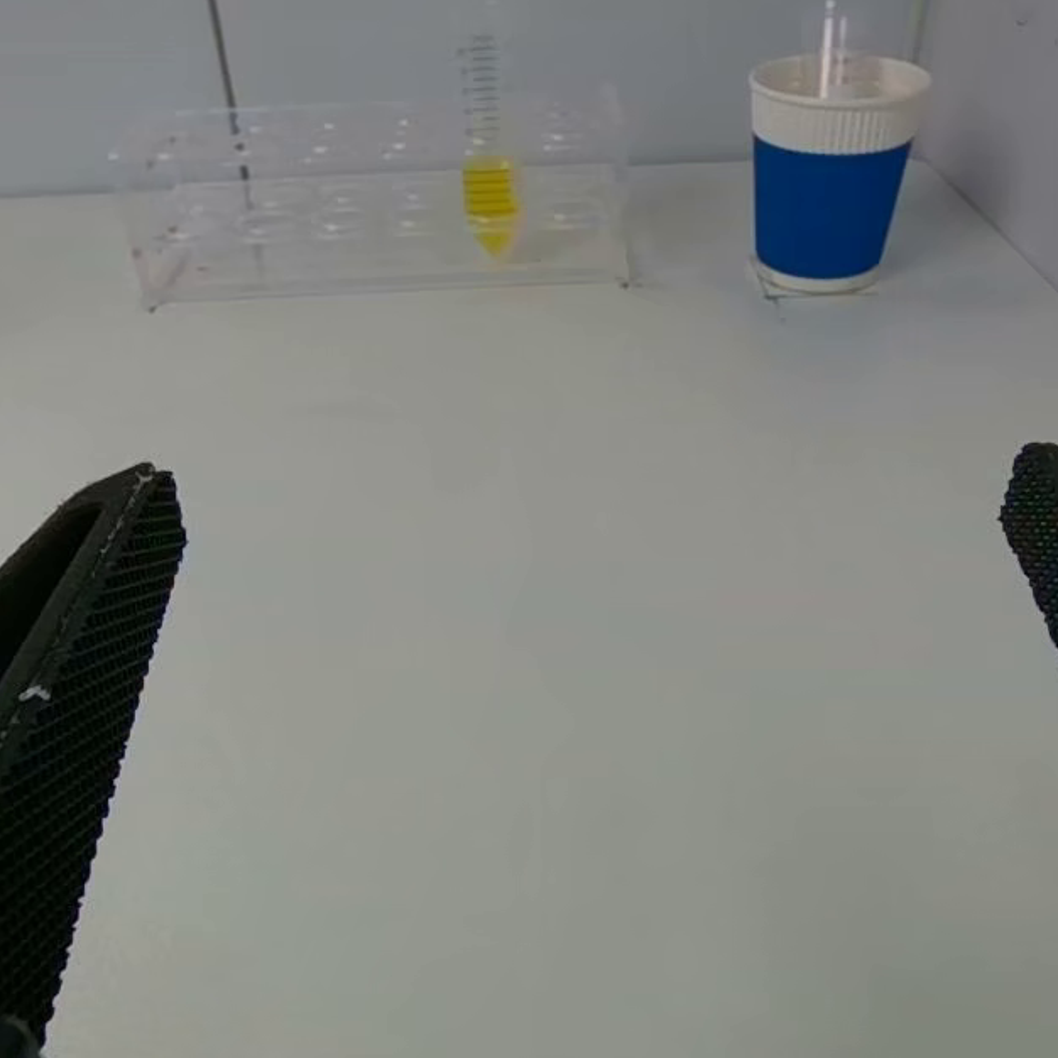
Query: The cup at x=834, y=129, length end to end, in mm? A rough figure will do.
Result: 105 millimeters
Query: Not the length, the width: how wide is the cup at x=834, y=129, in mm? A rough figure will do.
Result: 63 millimeters
